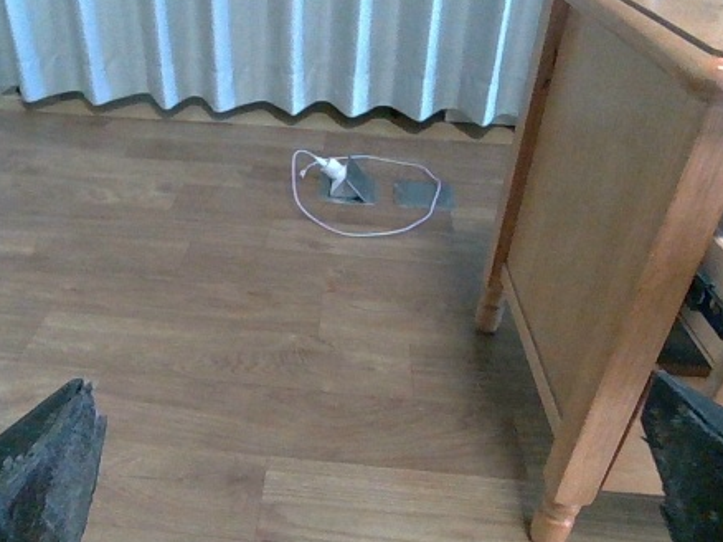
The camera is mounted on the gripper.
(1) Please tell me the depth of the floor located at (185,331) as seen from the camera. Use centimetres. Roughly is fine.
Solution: roughly 97 centimeters
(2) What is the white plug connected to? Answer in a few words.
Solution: An outlet in the floor
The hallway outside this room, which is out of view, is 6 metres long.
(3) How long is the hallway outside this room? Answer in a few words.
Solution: 6 metres
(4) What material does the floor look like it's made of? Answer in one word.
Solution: Wood
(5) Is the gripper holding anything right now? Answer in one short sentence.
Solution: No, the gripper isn't holding anything.
